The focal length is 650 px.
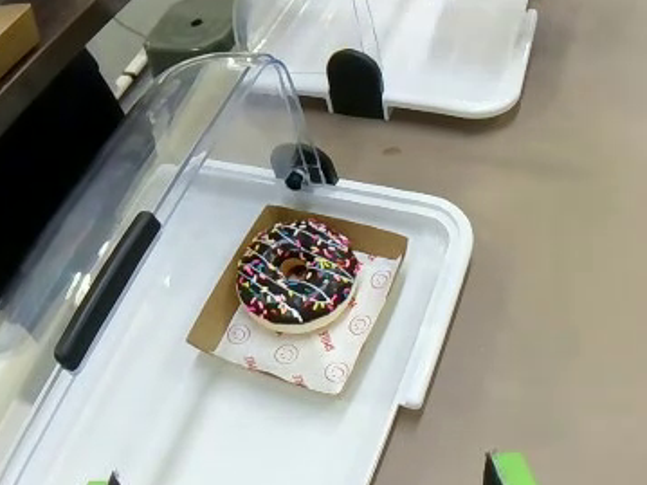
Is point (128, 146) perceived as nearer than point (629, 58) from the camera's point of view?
Yes

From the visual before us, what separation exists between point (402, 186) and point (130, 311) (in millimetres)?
263

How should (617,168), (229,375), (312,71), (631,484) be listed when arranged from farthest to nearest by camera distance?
(312,71) > (617,168) > (229,375) > (631,484)

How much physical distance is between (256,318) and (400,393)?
0.406ft

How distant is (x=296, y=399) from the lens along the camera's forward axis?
47.0cm

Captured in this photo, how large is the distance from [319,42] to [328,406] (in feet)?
1.411

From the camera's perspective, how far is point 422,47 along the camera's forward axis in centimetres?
68.3

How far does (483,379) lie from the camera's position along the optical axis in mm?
463

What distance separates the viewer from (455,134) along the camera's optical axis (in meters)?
0.609

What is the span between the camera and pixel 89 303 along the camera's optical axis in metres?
0.308

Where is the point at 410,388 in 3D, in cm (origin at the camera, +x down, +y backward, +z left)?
(10.0, -43.9, -6.0)

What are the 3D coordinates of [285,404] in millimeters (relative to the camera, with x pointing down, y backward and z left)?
(119, -469, 27)

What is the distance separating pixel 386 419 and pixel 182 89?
0.266 m

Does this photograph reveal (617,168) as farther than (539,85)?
No

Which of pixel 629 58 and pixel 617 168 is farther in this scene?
pixel 629 58

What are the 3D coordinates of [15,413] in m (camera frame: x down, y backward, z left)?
(0.089, -0.309, 0.162)

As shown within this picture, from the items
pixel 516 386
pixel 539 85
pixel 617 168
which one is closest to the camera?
pixel 516 386

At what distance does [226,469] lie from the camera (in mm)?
446

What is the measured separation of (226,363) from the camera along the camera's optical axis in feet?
1.629

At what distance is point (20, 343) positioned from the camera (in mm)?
338

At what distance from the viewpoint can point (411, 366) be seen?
44.9 centimetres

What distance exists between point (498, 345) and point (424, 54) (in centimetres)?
34.1

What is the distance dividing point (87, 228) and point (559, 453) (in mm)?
348
